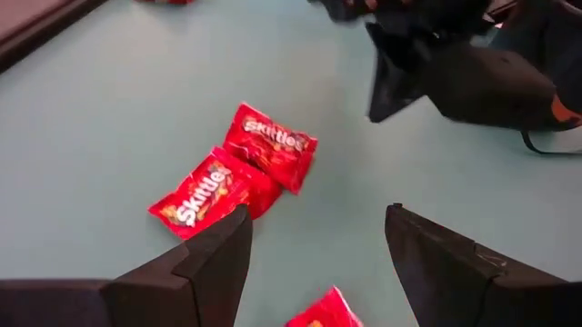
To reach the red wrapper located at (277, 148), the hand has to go left.
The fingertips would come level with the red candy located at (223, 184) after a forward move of 0.113 m.
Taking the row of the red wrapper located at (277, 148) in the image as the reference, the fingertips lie below it.
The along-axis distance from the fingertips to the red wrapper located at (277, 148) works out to 0.158 m.
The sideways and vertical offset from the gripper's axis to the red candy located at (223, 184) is 0.065 m left and 0.036 m down.
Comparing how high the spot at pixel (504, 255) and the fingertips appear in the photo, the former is lower.
